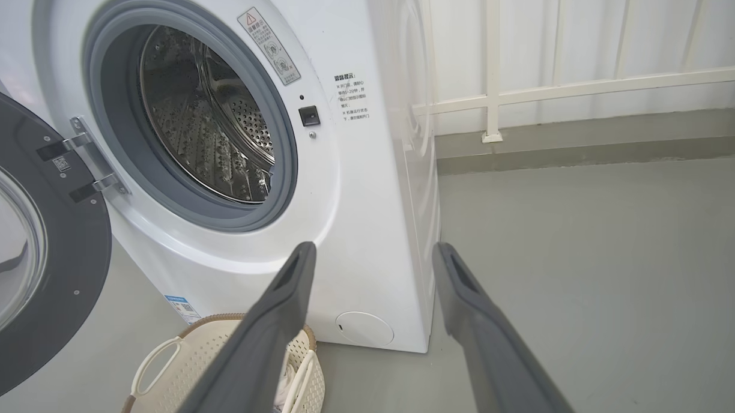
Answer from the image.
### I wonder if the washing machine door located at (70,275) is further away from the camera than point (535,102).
no

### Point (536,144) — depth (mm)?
~1035 millimetres

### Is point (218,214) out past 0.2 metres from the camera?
yes

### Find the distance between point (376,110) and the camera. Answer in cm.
~29.7 centimetres

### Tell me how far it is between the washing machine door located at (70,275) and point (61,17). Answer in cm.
~35.5 centimetres

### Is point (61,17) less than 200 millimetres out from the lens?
no

